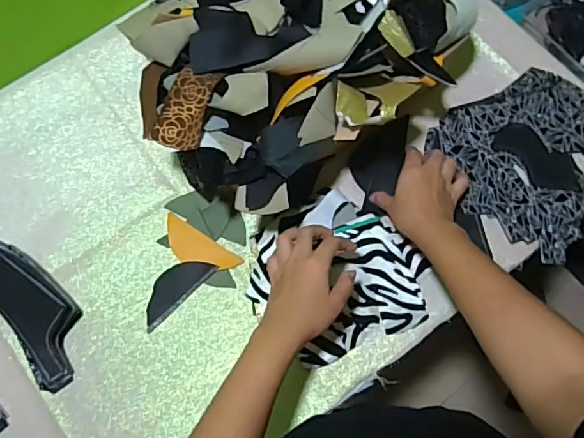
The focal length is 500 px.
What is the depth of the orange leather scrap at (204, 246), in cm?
61.3
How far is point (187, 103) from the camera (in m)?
0.503
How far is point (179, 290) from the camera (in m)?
0.603
